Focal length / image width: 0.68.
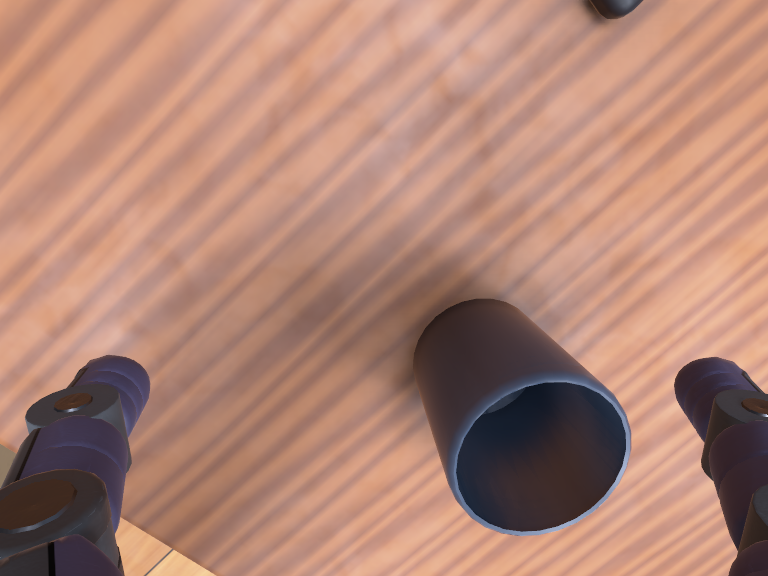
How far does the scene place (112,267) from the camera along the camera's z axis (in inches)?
10.41

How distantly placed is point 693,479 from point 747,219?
17.8cm

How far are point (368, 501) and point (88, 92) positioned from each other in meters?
0.270

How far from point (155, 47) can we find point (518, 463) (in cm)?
26.5

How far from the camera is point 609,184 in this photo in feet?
0.926

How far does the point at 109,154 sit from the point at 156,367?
11.2cm

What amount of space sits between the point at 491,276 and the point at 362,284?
0.072 m

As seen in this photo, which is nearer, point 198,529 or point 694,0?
point 694,0

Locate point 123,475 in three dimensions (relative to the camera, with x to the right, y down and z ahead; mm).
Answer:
(-50, 36, 102)

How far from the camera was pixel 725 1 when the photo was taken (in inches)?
10.21

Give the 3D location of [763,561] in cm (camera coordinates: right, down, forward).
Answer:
(5.2, 3.7, 7.1)

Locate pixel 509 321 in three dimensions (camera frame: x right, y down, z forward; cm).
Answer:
(6.2, 1.7, 26.0)

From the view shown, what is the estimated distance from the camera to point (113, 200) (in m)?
0.254

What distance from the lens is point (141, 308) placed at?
0.273 metres

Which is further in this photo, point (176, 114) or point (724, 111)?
point (724, 111)

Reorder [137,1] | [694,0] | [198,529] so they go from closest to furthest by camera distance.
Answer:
[137,1] < [694,0] < [198,529]

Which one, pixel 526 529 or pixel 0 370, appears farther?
pixel 0 370

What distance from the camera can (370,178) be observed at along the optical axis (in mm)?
266

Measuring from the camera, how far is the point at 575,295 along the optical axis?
30.1cm

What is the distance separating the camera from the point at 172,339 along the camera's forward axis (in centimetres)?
28.0

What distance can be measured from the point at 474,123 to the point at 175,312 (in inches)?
7.16

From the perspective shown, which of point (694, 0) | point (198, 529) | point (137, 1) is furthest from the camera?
point (198, 529)

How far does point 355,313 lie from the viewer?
288 mm
